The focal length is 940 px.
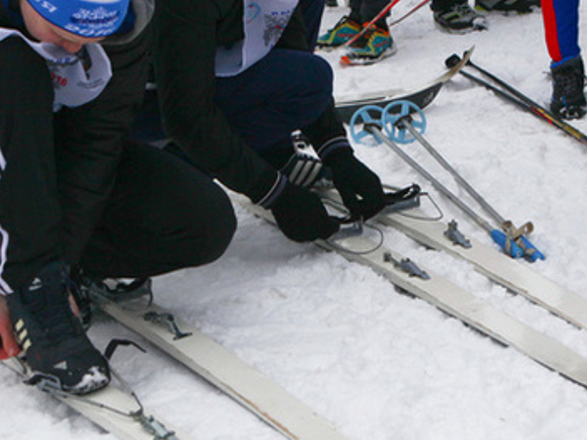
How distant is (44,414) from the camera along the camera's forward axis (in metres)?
2.35

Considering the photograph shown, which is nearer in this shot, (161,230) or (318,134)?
(161,230)

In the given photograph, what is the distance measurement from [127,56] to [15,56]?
0.29 m

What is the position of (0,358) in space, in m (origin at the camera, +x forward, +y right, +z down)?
(2.37, -0.73, 0.35)

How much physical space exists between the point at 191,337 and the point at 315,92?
0.99 metres

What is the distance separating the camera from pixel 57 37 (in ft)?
7.05

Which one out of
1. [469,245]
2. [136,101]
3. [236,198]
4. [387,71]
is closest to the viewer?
[136,101]

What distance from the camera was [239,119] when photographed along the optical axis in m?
3.12

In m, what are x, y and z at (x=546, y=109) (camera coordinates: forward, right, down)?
(4.05, 1.10, -0.48)

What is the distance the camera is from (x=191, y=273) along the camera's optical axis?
3055 millimetres

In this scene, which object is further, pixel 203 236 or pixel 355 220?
pixel 355 220

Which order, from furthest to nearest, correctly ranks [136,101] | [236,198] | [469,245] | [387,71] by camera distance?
[387,71], [236,198], [469,245], [136,101]

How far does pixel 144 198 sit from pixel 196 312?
1.33ft

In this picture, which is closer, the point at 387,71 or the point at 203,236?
the point at 203,236

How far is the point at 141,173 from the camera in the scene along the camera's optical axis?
8.68 ft

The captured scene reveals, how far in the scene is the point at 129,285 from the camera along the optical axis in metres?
2.83

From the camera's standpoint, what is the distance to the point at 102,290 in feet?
9.29

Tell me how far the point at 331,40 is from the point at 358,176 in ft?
7.54

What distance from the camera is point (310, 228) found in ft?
9.62

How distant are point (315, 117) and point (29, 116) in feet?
3.97

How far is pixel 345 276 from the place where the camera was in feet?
9.62

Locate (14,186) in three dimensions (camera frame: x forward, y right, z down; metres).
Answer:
(2.23, -0.66, -0.08)

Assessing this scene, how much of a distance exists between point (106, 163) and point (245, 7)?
70 centimetres
